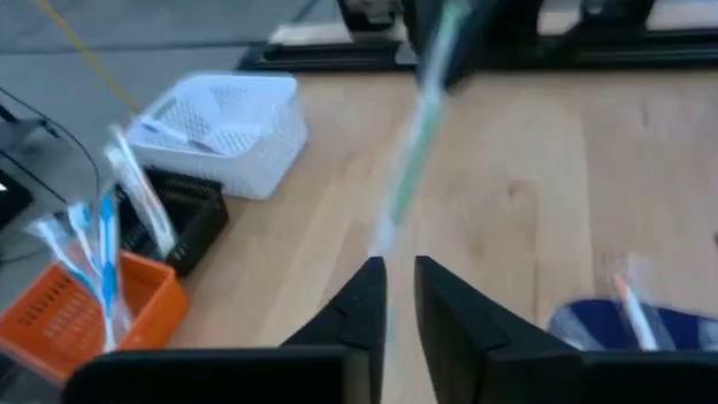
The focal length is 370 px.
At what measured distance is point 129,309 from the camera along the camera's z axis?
0.365 m

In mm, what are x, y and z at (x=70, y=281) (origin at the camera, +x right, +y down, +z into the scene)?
(-307, 84, 394)

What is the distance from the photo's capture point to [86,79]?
2.981 meters

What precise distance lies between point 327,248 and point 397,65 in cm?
32.5

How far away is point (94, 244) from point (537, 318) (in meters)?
0.426

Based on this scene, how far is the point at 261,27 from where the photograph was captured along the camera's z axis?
2.960 m

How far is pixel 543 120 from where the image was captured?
1.481 feet

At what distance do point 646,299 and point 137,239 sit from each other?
539 mm

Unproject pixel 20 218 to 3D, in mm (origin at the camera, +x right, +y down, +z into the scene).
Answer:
(-1813, 86, 1988)

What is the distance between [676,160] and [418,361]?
1.097 ft

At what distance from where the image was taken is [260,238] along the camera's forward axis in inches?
16.71

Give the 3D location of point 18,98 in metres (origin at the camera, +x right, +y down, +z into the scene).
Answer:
(-2.725, -0.830, 2.985)

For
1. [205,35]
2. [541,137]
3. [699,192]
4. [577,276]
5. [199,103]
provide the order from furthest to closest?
[205,35], [199,103], [541,137], [699,192], [577,276]

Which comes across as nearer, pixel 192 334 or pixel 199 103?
pixel 192 334

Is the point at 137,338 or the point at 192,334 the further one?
the point at 192,334

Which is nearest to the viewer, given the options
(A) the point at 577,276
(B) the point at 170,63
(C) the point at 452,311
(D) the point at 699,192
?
(C) the point at 452,311

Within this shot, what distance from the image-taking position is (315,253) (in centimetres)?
39.4

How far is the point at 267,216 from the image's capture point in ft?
1.456

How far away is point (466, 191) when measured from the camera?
0.406 m

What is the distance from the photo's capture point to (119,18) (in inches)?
149.11

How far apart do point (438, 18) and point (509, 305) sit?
239 millimetres

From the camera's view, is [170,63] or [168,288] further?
[170,63]

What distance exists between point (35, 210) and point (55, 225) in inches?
84.41
